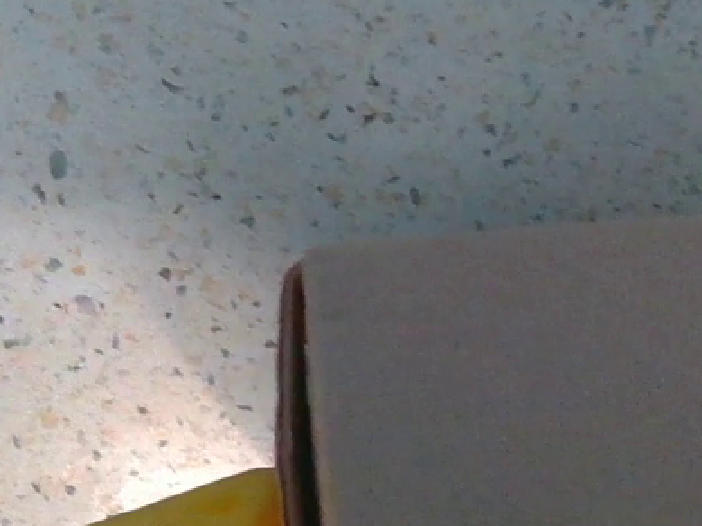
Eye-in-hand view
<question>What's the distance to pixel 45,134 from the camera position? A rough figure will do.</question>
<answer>14 centimetres</answer>
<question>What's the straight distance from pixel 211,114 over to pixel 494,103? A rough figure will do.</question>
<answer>6 centimetres</answer>
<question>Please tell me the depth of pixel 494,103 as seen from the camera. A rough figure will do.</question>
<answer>15 centimetres</answer>
